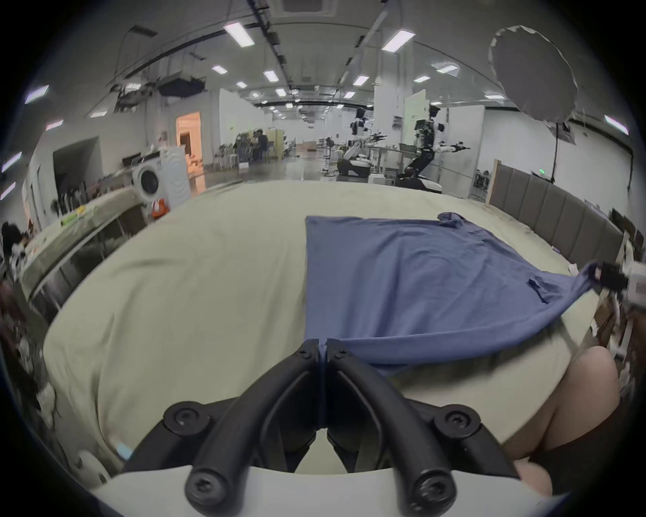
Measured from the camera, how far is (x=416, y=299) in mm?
243

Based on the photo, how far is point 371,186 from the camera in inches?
37.87

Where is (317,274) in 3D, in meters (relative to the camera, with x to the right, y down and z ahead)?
(-0.009, 0.023, 0.292)

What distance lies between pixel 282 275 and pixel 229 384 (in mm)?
180

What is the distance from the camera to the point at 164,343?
16.4 centimetres

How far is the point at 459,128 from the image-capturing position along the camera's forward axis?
2.196 meters

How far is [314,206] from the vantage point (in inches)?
24.04

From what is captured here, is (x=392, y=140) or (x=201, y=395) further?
(x=392, y=140)

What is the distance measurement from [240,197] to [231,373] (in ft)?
2.339

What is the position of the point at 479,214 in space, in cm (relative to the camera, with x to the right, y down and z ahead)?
(80.9, -23.1, 75.9)

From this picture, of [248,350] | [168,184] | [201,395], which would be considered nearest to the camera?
[201,395]

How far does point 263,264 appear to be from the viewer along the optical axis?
0.319 metres

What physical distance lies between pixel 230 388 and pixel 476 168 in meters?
3.486

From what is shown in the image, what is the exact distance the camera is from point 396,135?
4991mm

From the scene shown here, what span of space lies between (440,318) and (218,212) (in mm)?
642

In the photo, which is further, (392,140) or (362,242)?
(392,140)

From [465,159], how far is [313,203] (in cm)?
320.5

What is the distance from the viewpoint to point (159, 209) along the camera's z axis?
173.6cm

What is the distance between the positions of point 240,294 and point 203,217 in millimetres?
420

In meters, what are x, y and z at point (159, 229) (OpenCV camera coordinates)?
(-0.518, -0.095, 0.456)

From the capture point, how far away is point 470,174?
2.229 meters

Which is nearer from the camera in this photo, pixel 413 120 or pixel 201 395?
pixel 201 395

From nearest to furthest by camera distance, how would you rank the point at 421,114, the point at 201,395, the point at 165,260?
1. the point at 201,395
2. the point at 165,260
3. the point at 421,114
